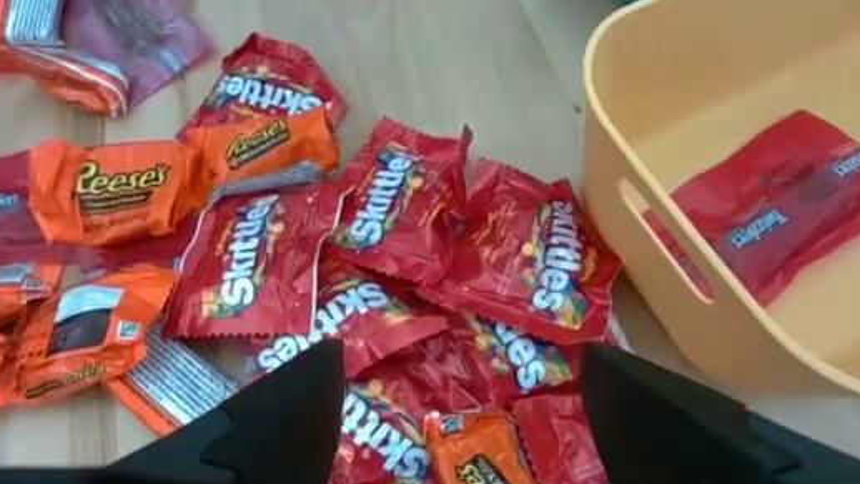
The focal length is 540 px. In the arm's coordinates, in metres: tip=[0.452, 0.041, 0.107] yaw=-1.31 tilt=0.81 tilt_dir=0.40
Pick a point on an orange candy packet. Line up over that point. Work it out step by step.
Orange candy packet: pixel (473, 443)
Going straight down, the gripper lands at: (481, 422)
Gap right in the image ≈ -0.003 m
Gap up in the image ≈ -0.007 m
Image right, in the arm's axes = (cos(yaw), sin(yaw)) = (cos(-1.31), sin(-1.31)) = (0.258, -0.966)
Image up, in the arm's axes = (-sin(yaw), cos(yaw)) = (0.966, 0.258)
Move = gap right × image right + gap up × image up = -0.003 × (0.258, -0.966) + (-0.007) × (0.966, 0.258) = (-0.008, 0.001) m
Target = tip + move = (0.452, 0.041) + (-0.008, 0.001) = (0.444, 0.042) m
Distance to move = √((-0.008)² + 0.001²) = 0.008 m
Lined up to begin with (within 0.02 m)? 0.008 < 0.02, so yes
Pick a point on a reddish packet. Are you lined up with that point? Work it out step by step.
Reddish packet: pixel (533, 275)
Going straight down, the gripper lands at: (481, 422)
Gap right in the image ≈ 0.023 m
Gap up in the image ≈ 0.055 m
Image right, in the arm's axes = (cos(yaw), sin(yaw)) = (cos(-1.31), sin(-1.31)) = (0.258, -0.966)
Image up, in the arm's axes = (-sin(yaw), cos(yaw)) = (0.966, 0.258)
Move = gap right × image right + gap up × image up = 0.023 × (0.258, -0.966) + 0.055 × (0.966, 0.258) = (0.059, -0.008) m
Target = tip + move = (0.452, 0.041) + (0.059, -0.008) = (0.511, 0.033) m
Distance to move = √(0.059² + (-0.008)²) = 0.060 m
Lined up (within 0.02 m)? 0.060 ≥ 0.02, so no
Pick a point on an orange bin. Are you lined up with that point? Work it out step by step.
Orange bin: pixel (772, 37)
Going straight down, the gripper lands at: (481, 422)
Gap right in the image ≈ 0.132 m
Gap up in the image ≈ 0.155 m
Image right, in the arm's axes = (cos(yaw), sin(yaw)) = (cos(-1.31), sin(-1.31)) = (0.258, -0.966)
Image up, in the arm's axes = (-sin(yaw), cos(yaw)) = (0.966, 0.258)
Move = gap right × image right + gap up × image up = 0.132 × (0.258, -0.966) + 0.155 × (0.966, 0.258) = (0.184, -0.088) m
Target = tip + move = (0.452, 0.041) + (0.184, -0.088) = (0.636, -0.047) m
Distance to move = √(0.184² + (-0.088)²) = 0.204 m
Lined up (within 0.02 m)? 0.204 ≥ 0.02, so no
